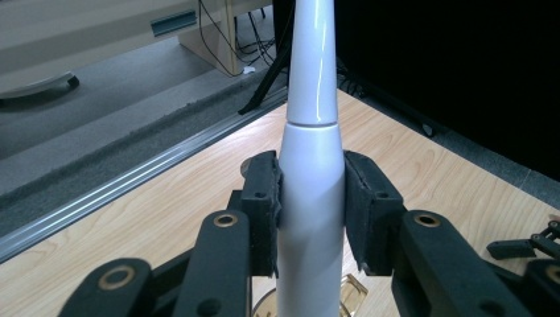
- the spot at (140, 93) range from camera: 1.53m.
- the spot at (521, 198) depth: 0.39m.
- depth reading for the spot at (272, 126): 0.48m.
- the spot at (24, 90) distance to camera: 1.40m.
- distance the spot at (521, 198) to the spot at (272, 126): 0.37m.
